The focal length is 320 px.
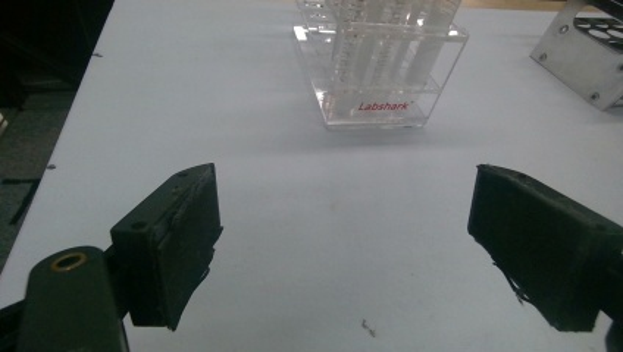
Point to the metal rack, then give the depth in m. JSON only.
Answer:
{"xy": [588, 66], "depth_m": 0.299}

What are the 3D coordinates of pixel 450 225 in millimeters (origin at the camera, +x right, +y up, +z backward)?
(81, -29, -185)

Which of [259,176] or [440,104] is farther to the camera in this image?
[440,104]

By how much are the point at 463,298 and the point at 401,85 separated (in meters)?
0.136

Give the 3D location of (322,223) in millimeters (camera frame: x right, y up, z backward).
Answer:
(6, -26, -175)

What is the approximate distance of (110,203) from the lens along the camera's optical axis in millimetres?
167

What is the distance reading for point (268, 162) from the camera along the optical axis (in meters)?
0.200

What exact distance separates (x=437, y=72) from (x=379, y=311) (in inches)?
9.49

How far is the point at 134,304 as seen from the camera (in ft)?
0.217

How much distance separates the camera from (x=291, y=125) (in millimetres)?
227

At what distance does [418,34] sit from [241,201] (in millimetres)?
140

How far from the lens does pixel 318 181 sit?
19.5 centimetres

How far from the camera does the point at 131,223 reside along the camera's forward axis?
0.209 ft

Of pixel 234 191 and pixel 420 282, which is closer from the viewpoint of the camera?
pixel 420 282

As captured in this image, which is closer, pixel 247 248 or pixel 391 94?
pixel 247 248

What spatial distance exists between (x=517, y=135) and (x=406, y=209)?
0.137 meters

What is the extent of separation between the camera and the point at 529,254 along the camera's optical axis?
3.04 inches

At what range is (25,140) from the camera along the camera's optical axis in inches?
40.88

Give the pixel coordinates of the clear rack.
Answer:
(378, 66)
